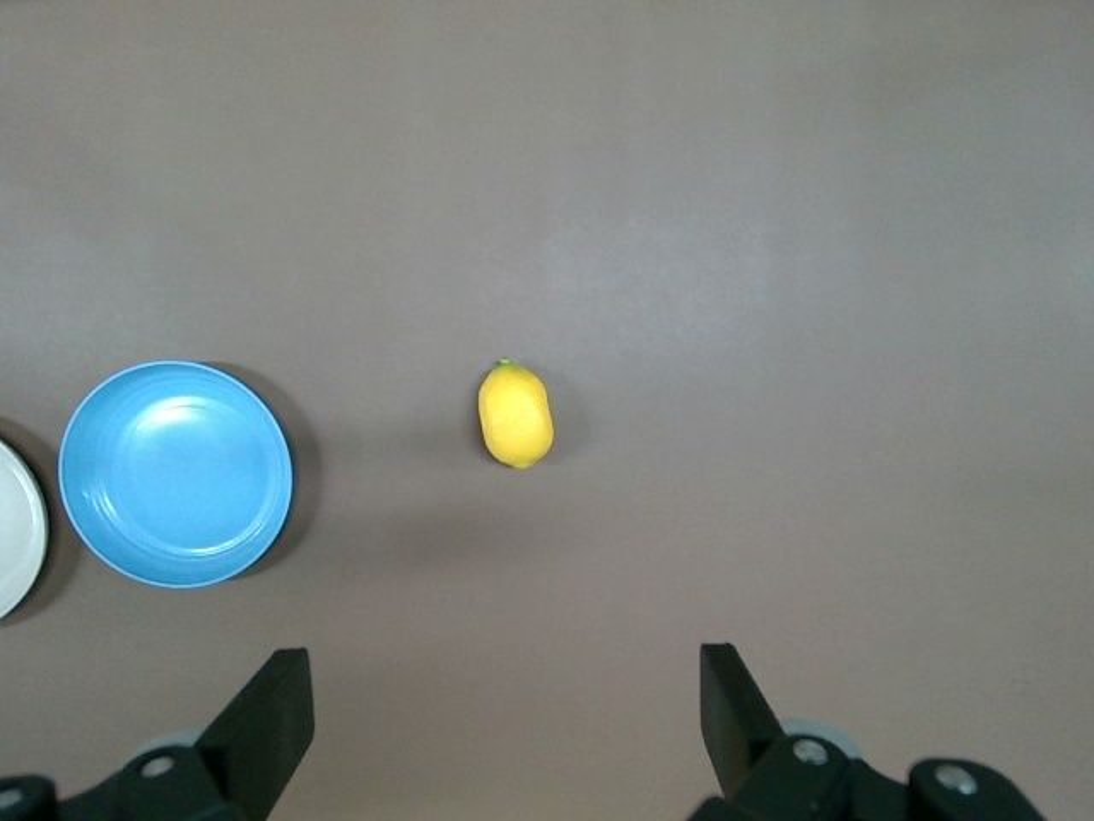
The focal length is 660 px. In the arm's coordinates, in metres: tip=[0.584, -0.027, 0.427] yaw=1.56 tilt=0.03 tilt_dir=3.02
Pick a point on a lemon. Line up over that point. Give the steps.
Lemon: pixel (515, 411)
Where the gripper would land: (531, 448)
Offset right in the image ≈ -0.012 m
Offset up in the image ≈ 0.031 m
Image right, in the arm's axes = (cos(yaw), sin(yaw)) = (cos(1.56), sin(1.56)) = (0.011, 1.000)
Image up, in the arm's axes = (-sin(yaw), cos(yaw)) = (-1.000, 0.011)
Move = offset right * image right + offset up * image up = -0.012 * (0.011, 1.000) + 0.031 * (-1.000, 0.011) = (-0.031, -0.012) m
Target = tip + move = (0.584, -0.027) + (-0.031, -0.012) = (0.553, -0.039) m
Length of the move = sqrt((-0.031)^2 + (-0.012)^2) = 0.033 m
Lined up to begin with (within 0.02 m)? 0.033 >= 0.02, so no
